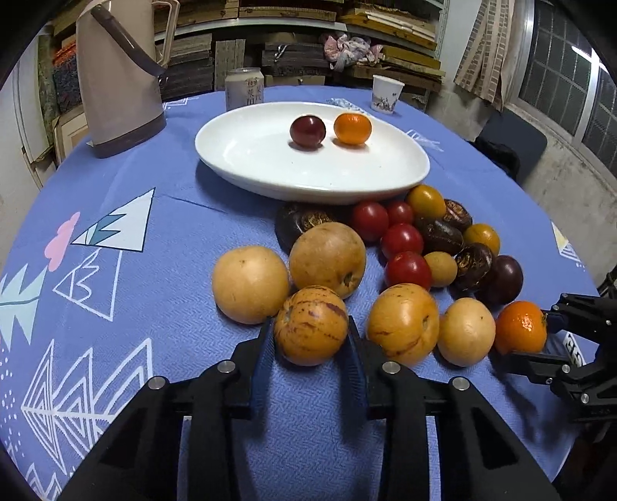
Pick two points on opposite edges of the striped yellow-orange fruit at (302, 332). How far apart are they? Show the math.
Actual size ~ 3.6 cm
Edges: (279, 349), (344, 303)
Size in the image = sqrt((344 - 279)**2 + (349 - 303)**2) = 80 px
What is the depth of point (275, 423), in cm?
9.7
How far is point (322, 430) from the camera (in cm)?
9.7
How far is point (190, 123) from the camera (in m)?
0.323
